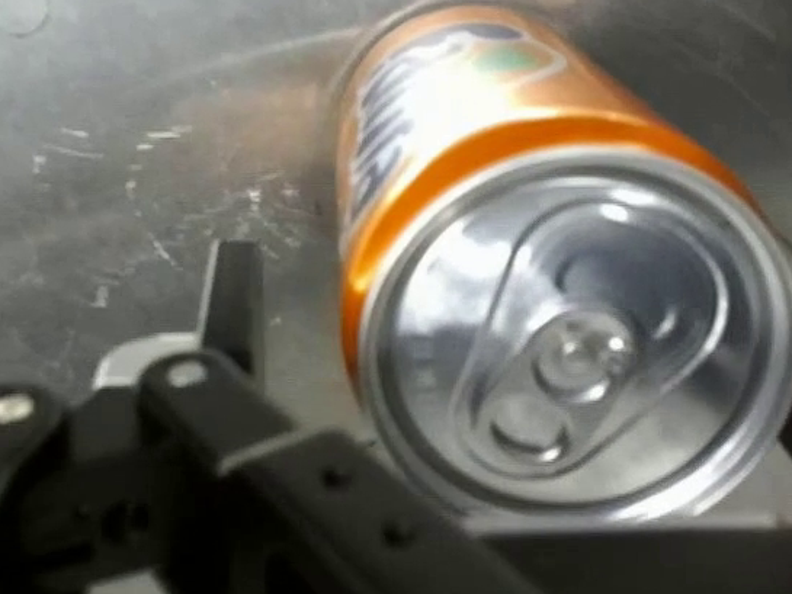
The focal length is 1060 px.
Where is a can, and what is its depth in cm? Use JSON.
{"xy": [574, 312], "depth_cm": 13.0}
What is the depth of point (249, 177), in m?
0.234
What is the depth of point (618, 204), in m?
0.127
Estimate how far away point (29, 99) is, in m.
0.229
